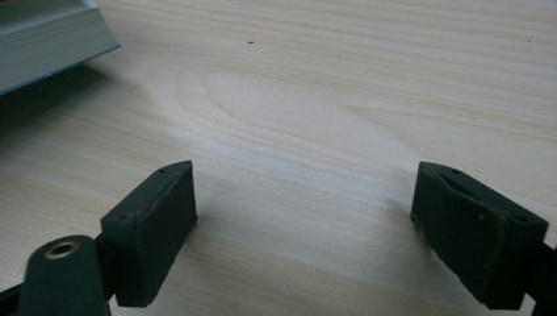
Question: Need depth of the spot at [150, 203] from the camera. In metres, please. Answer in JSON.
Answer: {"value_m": 0.066}

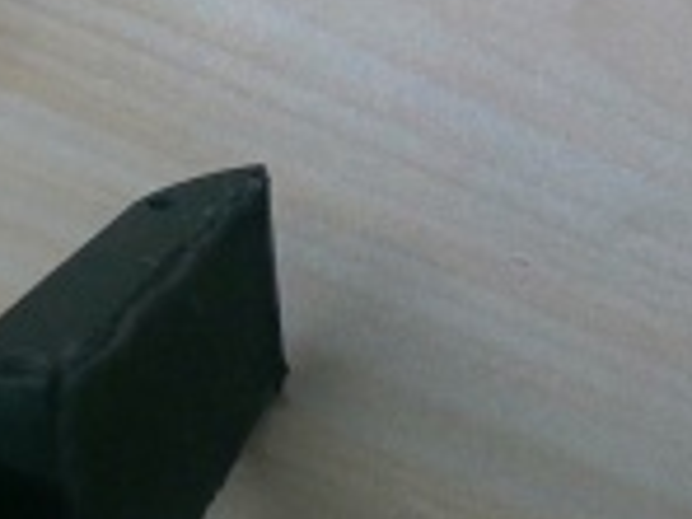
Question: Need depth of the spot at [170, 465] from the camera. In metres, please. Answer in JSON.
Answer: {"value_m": 0.078}

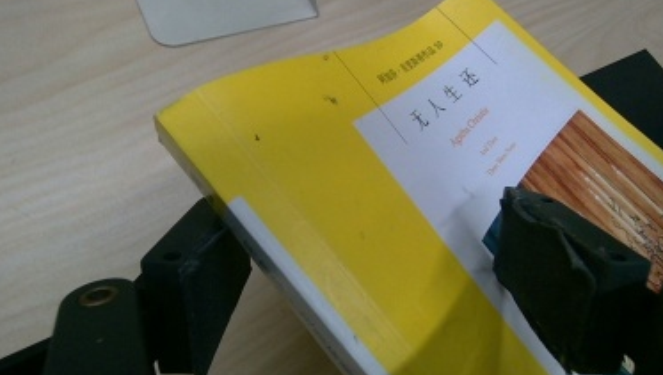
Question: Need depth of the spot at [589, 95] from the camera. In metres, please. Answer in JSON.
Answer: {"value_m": 0.146}

